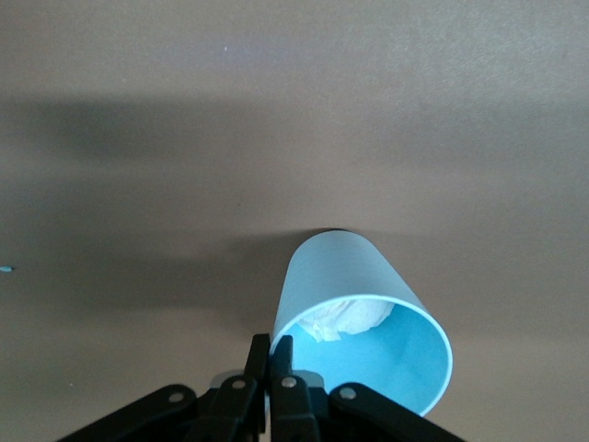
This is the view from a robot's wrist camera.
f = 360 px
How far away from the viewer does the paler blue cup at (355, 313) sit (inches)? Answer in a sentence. The distance between the lens and the paler blue cup at (355, 313) is 7.7 in.
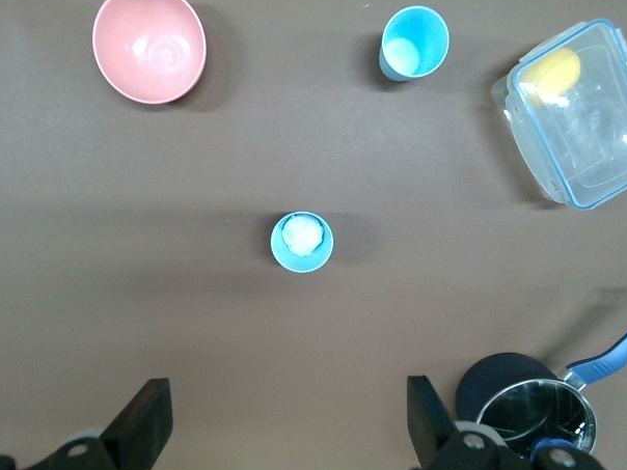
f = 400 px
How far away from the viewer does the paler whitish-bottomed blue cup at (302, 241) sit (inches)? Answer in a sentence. The distance between the lens and the paler whitish-bottomed blue cup at (302, 241) is 21.9 in.
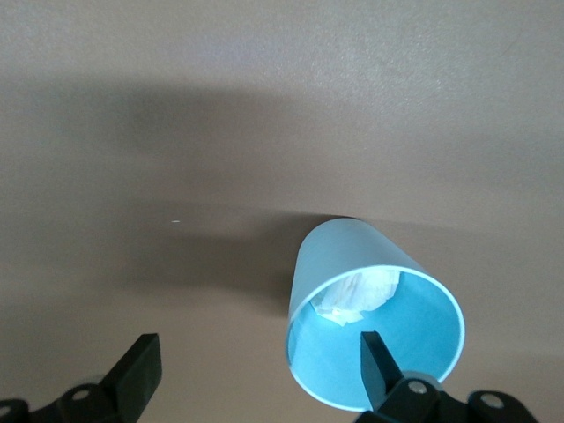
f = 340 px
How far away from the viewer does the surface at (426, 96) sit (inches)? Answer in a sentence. The distance between the lens and the surface at (426, 96) is 7.2 in.
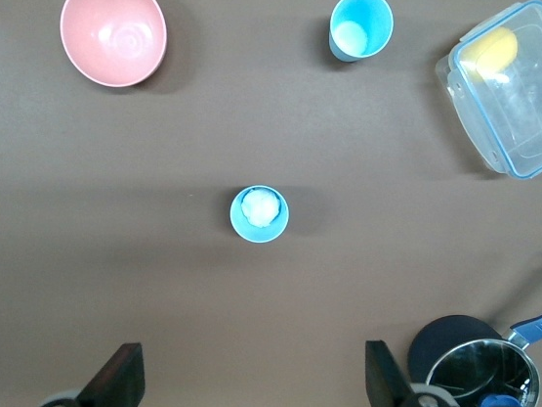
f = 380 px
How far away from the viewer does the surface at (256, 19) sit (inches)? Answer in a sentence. The distance between the lens and the surface at (256, 19) is 20.8 in.
